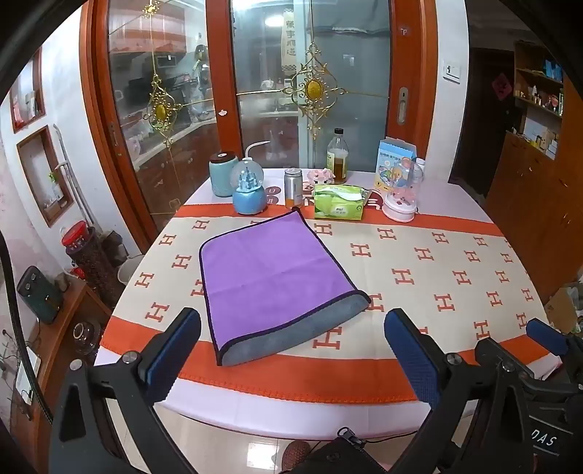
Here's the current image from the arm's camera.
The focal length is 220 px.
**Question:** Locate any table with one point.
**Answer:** (419,263)

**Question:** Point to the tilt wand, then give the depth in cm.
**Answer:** I can't see the tilt wand here.

